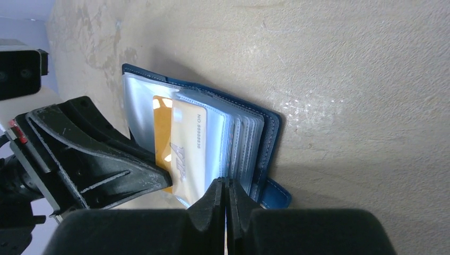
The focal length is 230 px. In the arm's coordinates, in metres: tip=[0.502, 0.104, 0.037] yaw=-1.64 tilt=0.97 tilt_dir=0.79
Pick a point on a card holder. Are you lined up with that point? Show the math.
Card holder: at (269, 194)
Spot straight below the gripper: (250, 177)
Gap right in the picture ≈ 0.017 m
Gap up in the picture ≈ -0.006 m
Picture right, in the arm's axes = (cos(yaw), sin(yaw)) = (cos(-1.64), sin(-1.64)) = (-0.069, -0.998)
Picture up, in the arm's axes = (-sin(yaw), cos(yaw)) = (0.998, -0.069)
Move = gap right × picture right + gap up × picture up = 0.017 × (-0.069, -0.998) + (-0.006) × (0.998, -0.069) = (-0.007, -0.017) m
Goal = tip + move = (0.502, 0.104) + (-0.007, -0.017) = (0.495, 0.087) m
Length of the move = √((-0.007)² + (-0.017)²) = 0.018 m
Lined up (within 0.02 m)? 0.018 < 0.02, so yes
